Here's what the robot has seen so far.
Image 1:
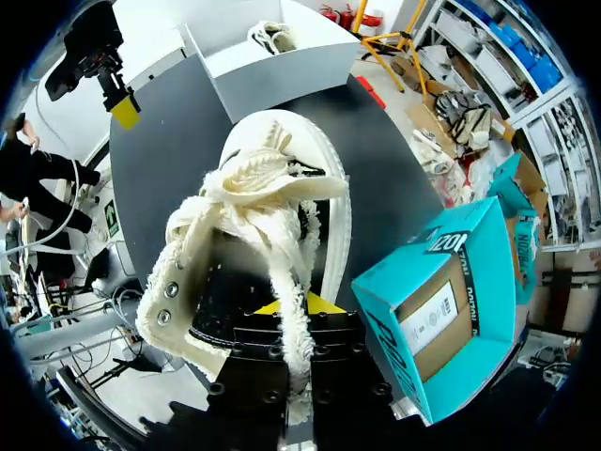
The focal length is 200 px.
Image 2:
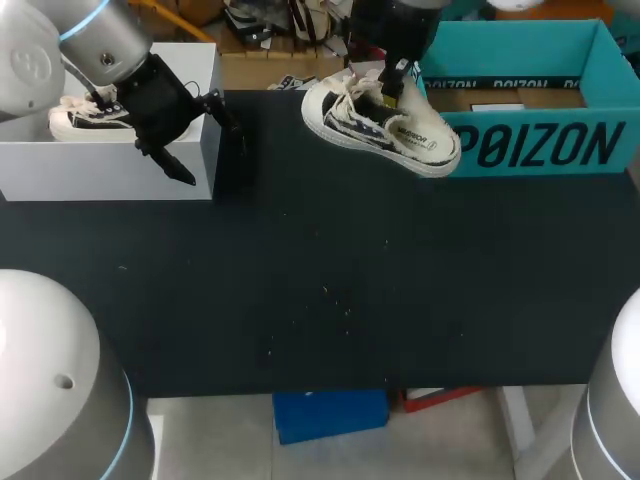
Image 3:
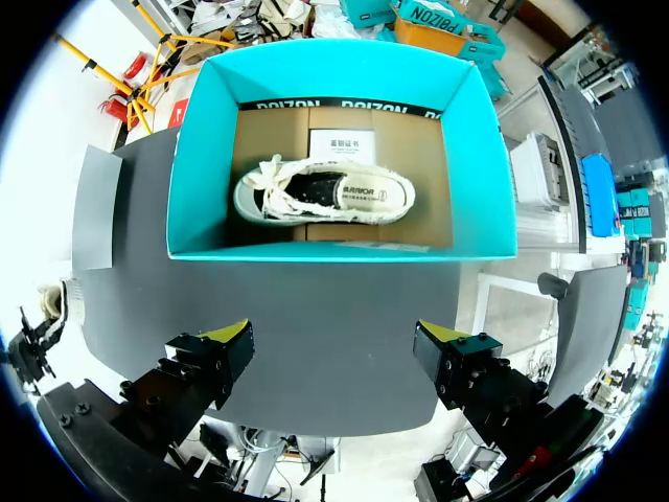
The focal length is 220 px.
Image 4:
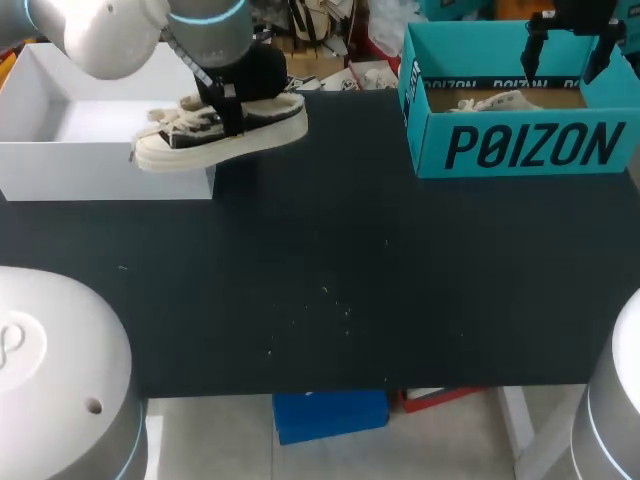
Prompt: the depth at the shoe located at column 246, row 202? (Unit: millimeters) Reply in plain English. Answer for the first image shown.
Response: The distance between the lens and the shoe located at column 246, row 202 is 90 mm.

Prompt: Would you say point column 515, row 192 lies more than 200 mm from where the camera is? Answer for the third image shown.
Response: Yep.

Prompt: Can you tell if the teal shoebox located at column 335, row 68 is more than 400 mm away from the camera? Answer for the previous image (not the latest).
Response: Nope.

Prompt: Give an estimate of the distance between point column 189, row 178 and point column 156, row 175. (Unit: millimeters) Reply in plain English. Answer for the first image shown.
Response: distance from point column 189, row 178 to point column 156, row 175 is roughly 95 mm

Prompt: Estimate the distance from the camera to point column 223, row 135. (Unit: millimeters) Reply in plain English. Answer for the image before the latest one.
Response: Point column 223, row 135 lies at roughly 295 mm from the camera.

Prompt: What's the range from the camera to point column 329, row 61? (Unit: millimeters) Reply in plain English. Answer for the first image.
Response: The distance from the camera to point column 329, row 61 is 294 mm.

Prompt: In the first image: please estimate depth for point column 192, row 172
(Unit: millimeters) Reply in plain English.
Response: The distance between the lens and point column 192, row 172 is 346 mm.

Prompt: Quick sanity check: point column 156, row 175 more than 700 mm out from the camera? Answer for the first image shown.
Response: Nope.

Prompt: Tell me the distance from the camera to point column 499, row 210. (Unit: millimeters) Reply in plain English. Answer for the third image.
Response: The distance from the camera to point column 499, row 210 comes out to 223 mm.

